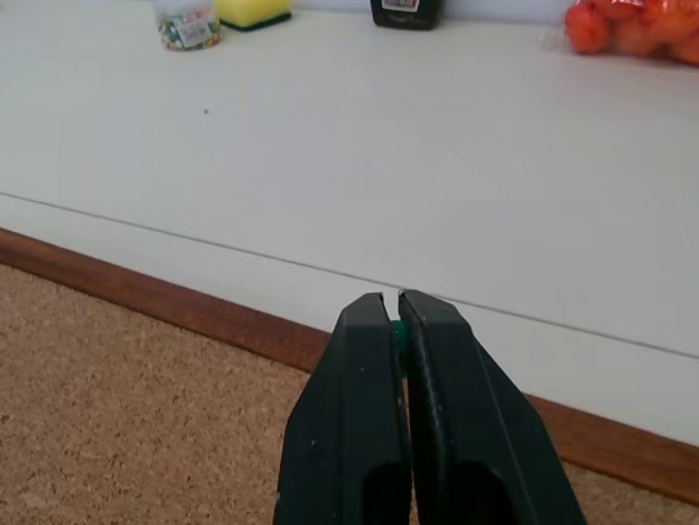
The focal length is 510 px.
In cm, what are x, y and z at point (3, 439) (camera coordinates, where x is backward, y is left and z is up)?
(-15.6, 10.9, -5.6)

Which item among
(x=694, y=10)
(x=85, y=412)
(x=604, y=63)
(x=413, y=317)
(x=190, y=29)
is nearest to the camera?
(x=413, y=317)

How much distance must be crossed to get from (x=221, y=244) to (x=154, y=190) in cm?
6.9

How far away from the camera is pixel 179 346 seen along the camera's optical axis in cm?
18.3

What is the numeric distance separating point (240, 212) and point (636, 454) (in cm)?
19.9

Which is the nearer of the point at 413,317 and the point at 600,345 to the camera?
the point at 413,317

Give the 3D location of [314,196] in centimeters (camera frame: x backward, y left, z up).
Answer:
(-27.0, 1.9, 3.5)

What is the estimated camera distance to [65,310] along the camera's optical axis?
7.82 inches

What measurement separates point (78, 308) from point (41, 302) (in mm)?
18

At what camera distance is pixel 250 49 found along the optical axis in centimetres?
46.5

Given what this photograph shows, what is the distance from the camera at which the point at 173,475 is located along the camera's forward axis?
0.145 metres

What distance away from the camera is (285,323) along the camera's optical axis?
187mm

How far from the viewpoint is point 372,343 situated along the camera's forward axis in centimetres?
7.6

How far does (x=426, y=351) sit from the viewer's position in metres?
0.075

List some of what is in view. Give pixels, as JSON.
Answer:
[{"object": "green pushpin", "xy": [396, 332]}]

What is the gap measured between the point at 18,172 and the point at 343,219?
0.209m

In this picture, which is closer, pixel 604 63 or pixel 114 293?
pixel 114 293

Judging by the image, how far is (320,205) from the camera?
10.37 inches
